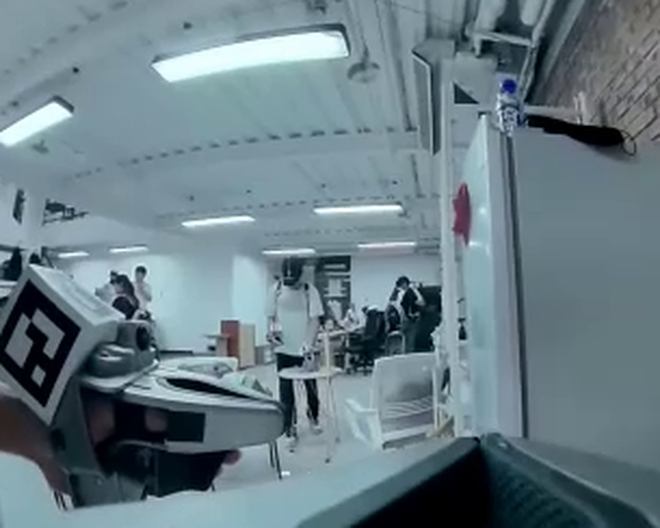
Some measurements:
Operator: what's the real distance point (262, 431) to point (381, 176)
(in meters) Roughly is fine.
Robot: ~3.9 meters.
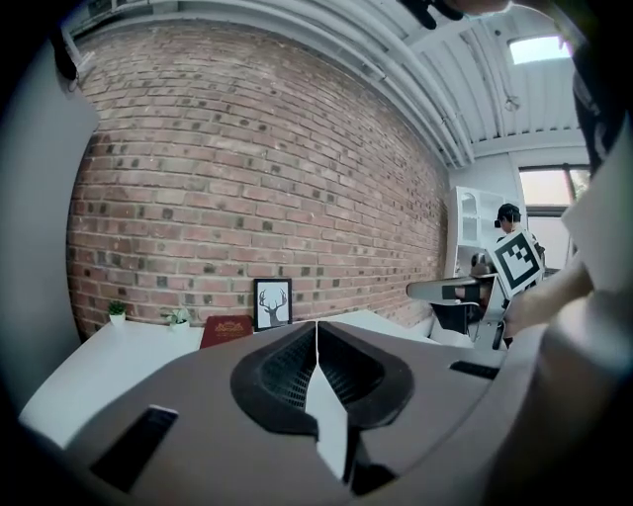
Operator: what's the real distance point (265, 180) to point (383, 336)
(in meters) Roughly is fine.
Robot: ~0.6 meters.
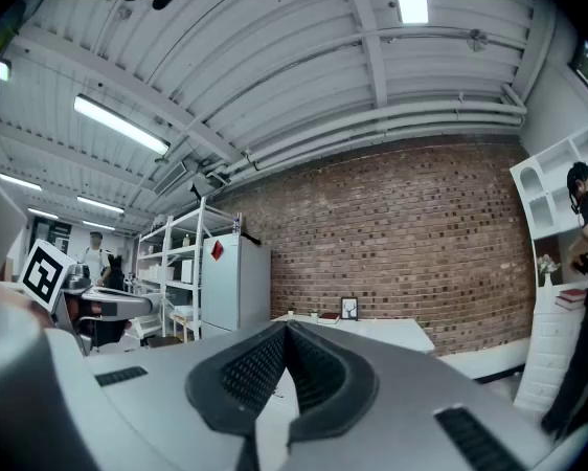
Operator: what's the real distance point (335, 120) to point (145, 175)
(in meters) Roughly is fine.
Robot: ~3.3 meters.
